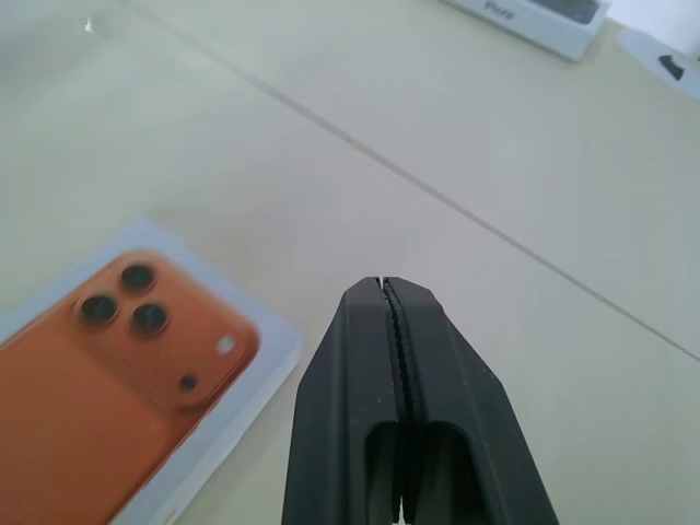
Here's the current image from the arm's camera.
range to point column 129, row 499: 14.1 cm
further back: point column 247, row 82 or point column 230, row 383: point column 247, row 82
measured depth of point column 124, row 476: 14.4 cm
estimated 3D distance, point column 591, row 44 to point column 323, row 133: 32.6 cm
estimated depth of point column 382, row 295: 8.2 cm
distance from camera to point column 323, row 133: 29.8 cm
